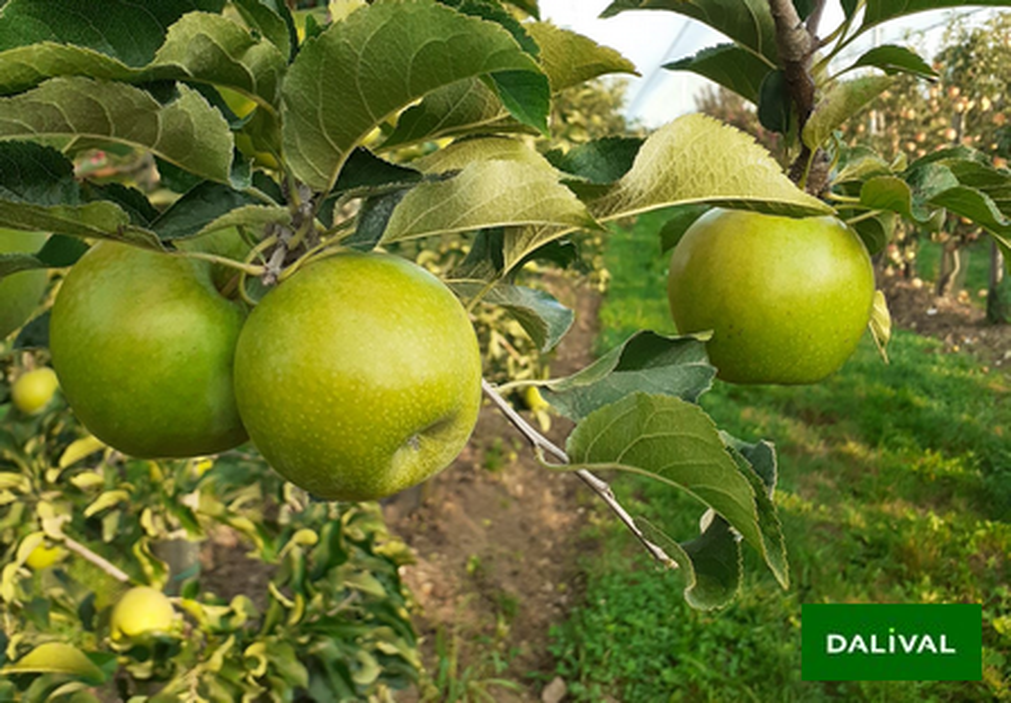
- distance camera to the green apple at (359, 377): 38 centimetres.
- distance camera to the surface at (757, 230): 49 centimetres.
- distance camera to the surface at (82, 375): 40 centimetres.
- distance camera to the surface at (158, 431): 40 centimetres.
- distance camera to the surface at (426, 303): 39 centimetres.
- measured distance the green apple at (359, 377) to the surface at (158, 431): 7 centimetres.
